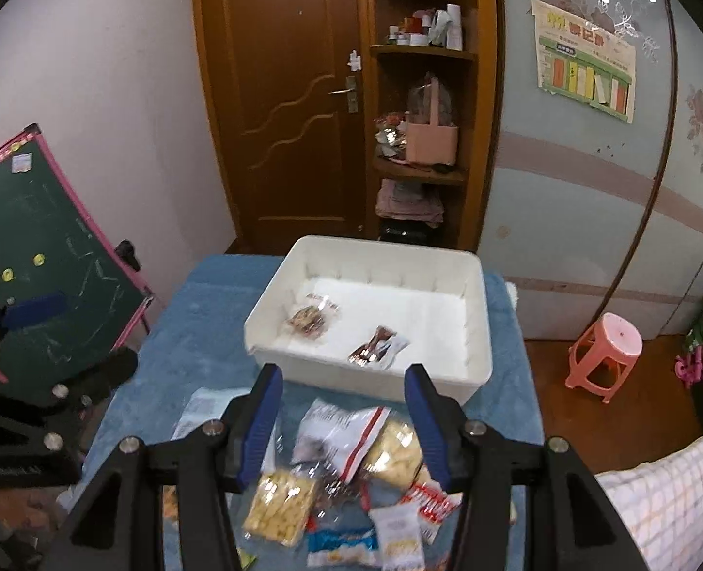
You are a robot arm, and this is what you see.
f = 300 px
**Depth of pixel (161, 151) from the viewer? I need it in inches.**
40.9 in.

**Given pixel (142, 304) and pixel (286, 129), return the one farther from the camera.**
Pixel (286, 129) is further.

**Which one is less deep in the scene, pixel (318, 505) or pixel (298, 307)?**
Pixel (318, 505) is nearer the lens.

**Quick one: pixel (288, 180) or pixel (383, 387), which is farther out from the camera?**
The farther one is pixel (288, 180).

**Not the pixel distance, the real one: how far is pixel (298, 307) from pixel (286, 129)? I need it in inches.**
Approximately 48.6 in.

